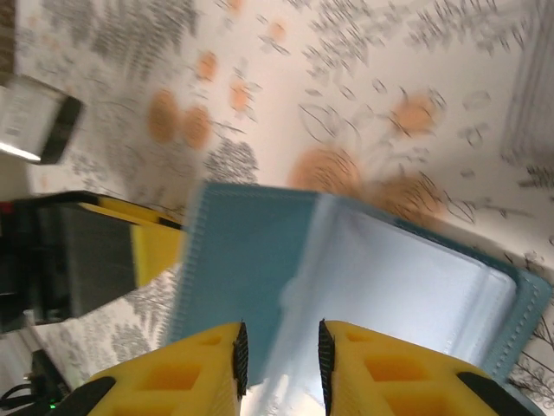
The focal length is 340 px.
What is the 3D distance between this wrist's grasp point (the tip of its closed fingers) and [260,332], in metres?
0.082

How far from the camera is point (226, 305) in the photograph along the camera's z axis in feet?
0.474

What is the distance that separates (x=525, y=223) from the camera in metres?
0.119

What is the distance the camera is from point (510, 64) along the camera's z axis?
0.392 ft

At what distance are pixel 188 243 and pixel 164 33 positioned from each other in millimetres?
193

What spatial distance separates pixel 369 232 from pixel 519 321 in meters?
0.065

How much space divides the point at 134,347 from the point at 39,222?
168 mm

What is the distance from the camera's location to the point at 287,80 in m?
0.179

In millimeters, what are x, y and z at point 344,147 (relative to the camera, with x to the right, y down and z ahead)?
(31, -29, 161)

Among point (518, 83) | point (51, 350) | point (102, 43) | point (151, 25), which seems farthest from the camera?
point (51, 350)

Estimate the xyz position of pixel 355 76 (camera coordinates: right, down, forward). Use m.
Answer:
(0.035, -0.061, 0.156)

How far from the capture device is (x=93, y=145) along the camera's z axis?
0.323 meters

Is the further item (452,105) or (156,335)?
(156,335)

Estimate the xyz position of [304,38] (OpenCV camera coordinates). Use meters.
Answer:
(0.013, -0.086, 0.172)

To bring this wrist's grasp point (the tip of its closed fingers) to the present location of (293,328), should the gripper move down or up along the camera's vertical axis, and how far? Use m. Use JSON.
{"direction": "down", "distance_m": 0.030}

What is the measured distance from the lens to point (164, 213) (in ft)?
0.835

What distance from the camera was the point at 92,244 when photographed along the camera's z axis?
17.3cm

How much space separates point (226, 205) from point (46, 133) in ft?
0.414

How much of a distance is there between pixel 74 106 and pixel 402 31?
0.609ft

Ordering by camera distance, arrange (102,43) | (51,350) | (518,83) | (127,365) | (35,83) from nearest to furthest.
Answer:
(127,365), (518,83), (35,83), (102,43), (51,350)

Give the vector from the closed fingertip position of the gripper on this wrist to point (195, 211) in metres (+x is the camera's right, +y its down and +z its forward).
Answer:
(-0.030, -0.034, 0.023)

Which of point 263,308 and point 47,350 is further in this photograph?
point 47,350

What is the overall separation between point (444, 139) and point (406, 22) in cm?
5.3

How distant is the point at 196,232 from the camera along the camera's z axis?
0.394ft

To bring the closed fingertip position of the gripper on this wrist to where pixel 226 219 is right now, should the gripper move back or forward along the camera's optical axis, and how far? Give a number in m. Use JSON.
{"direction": "forward", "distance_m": 0.032}

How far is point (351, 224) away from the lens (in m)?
0.161

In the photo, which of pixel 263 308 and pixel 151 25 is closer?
pixel 263 308
